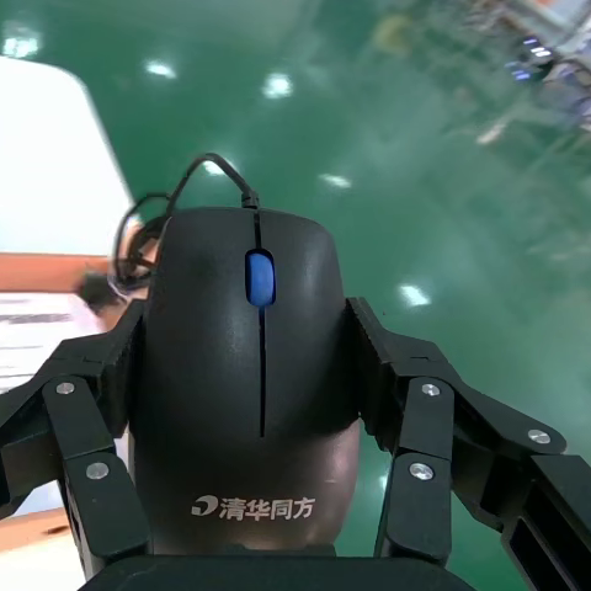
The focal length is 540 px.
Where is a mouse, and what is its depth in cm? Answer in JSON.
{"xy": [243, 405], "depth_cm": 12.5}
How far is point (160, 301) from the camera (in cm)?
13.9
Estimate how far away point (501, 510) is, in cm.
10.7
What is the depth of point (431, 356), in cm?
12.6
